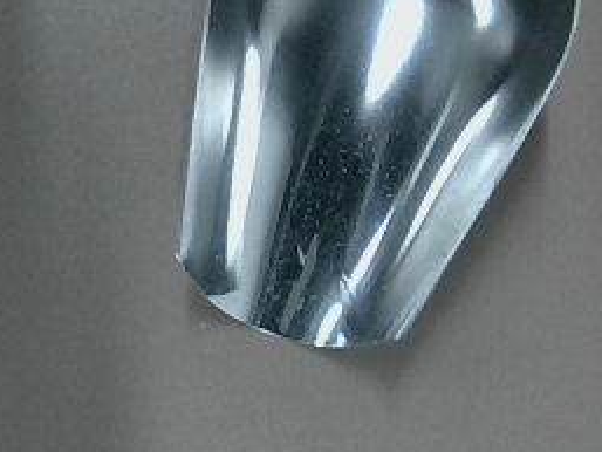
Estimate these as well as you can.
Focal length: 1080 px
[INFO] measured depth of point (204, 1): 33.0 cm.
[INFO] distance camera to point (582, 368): 32.9 cm.
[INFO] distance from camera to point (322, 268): 31.1 cm.
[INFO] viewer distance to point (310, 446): 32.5 cm.
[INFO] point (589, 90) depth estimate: 33.3 cm.
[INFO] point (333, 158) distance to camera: 30.8 cm.
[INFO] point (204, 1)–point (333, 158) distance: 6.6 cm.
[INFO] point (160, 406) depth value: 32.3 cm.
